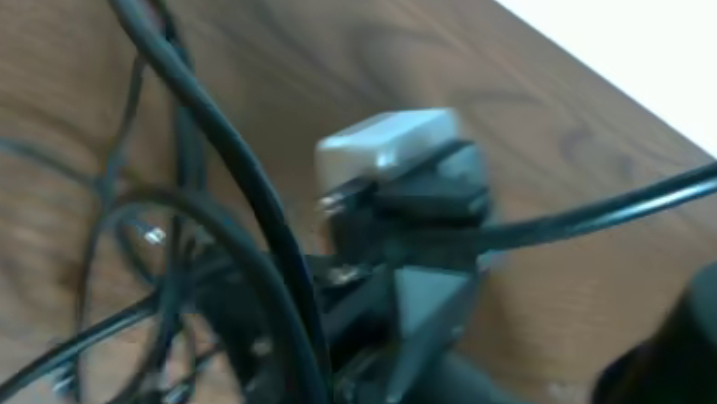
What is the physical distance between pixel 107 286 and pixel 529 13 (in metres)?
0.42

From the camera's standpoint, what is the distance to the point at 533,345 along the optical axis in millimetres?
503

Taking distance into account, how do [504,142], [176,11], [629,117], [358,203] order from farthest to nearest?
1. [629,117]
2. [504,142]
3. [176,11]
4. [358,203]

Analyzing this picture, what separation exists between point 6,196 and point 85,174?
0.04m

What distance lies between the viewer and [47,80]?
29.5 centimetres

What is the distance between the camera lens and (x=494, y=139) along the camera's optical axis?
0.50m

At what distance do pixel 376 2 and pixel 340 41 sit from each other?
4.9cm

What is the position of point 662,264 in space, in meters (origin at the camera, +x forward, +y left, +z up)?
(0.638, -0.312, -0.065)

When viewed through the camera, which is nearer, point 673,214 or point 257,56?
point 257,56

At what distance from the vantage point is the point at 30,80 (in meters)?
0.29

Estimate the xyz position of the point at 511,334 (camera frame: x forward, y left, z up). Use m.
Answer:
(0.488, -0.121, -0.106)

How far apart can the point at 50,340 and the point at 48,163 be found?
0.290ft

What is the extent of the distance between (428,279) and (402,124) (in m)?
0.04

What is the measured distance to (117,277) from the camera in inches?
12.11

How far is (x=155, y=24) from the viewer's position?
0.33 meters

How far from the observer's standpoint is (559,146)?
55.2 centimetres

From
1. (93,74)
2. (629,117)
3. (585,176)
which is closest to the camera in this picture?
(93,74)

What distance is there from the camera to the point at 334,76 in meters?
0.41

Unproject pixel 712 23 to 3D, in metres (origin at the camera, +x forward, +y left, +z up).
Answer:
(0.504, -0.286, 0.145)

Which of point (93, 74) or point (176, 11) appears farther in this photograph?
point (176, 11)

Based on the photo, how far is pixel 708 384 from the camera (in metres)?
0.12

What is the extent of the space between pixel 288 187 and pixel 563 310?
28.9 centimetres

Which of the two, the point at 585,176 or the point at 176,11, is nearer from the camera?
the point at 176,11
